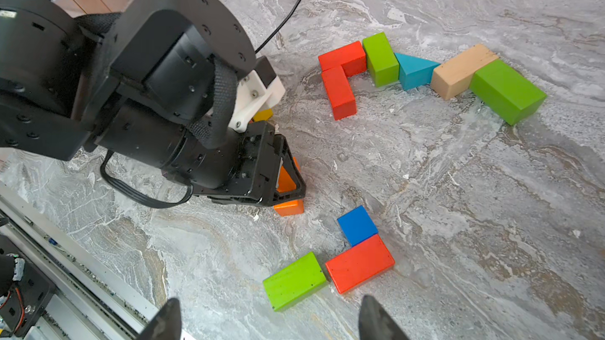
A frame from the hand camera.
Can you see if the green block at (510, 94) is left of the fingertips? No
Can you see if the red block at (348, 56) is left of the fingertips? No
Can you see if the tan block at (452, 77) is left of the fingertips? No
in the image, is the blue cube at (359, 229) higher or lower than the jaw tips Higher
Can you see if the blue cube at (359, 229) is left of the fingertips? No
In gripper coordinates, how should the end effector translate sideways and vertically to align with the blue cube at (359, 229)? Right by 8.6 cm, then down by 10.3 cm
